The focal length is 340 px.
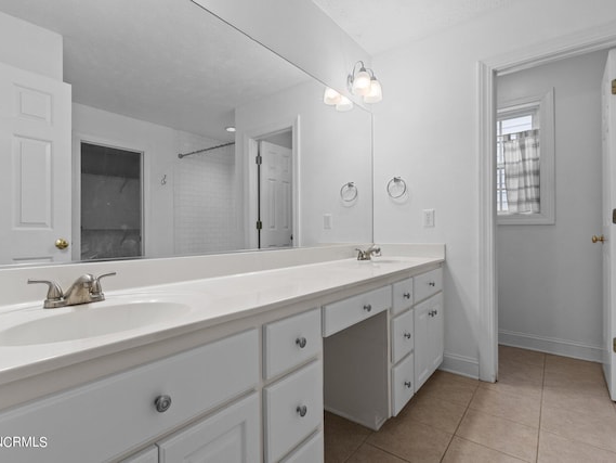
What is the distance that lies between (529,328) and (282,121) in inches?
99.7

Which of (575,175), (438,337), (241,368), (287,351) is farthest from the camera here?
(575,175)

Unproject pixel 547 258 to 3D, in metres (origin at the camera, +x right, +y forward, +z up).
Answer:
(1.86, 2.71, -0.21)

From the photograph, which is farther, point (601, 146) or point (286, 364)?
point (601, 146)

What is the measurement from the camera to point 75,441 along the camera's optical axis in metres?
0.53

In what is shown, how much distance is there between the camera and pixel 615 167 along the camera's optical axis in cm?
186

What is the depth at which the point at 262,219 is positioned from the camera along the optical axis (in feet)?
5.72

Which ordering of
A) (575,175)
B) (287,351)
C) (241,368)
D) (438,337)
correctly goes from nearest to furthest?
(241,368)
(287,351)
(438,337)
(575,175)

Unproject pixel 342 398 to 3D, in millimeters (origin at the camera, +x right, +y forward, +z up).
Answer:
(174, 1736, -849)

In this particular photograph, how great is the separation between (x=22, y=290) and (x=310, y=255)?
4.53ft

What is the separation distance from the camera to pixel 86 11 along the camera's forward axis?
1057mm

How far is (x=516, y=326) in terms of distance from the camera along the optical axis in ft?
9.32

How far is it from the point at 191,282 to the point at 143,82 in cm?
76

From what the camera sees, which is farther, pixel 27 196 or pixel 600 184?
pixel 600 184

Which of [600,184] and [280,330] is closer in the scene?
[280,330]

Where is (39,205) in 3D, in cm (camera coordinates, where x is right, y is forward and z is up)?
(-76, 94, 7)

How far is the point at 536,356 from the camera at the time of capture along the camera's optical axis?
103 inches

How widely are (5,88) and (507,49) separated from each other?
2.50 m

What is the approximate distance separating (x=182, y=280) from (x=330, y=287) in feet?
1.94

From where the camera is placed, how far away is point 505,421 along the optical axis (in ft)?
5.64

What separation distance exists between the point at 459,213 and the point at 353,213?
696 millimetres

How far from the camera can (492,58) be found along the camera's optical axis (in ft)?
7.12

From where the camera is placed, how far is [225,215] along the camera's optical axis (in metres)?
1.50
